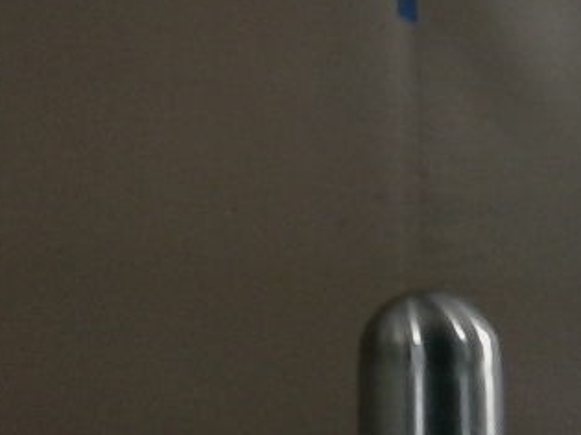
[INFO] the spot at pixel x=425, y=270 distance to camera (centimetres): 37.7
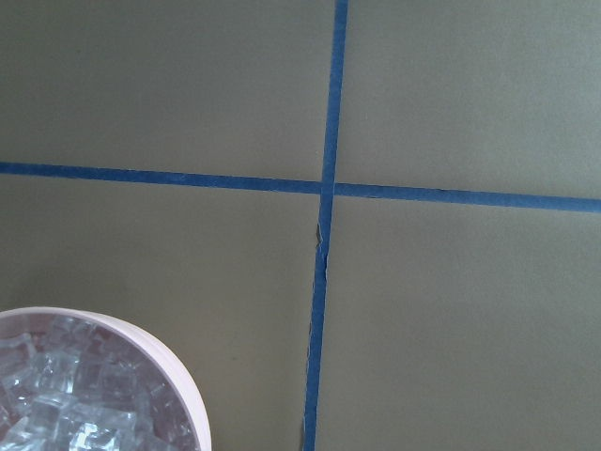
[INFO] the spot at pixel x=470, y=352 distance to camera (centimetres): 33.2
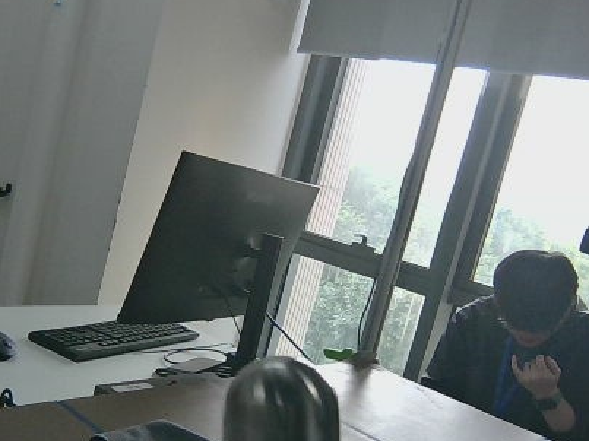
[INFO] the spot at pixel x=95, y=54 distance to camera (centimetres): 257.7
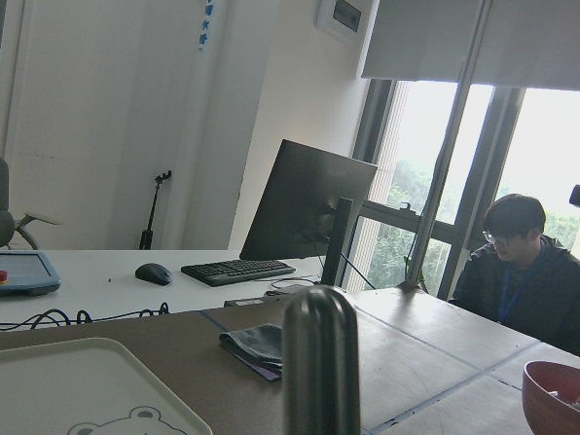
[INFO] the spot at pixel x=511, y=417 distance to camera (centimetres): 70.9
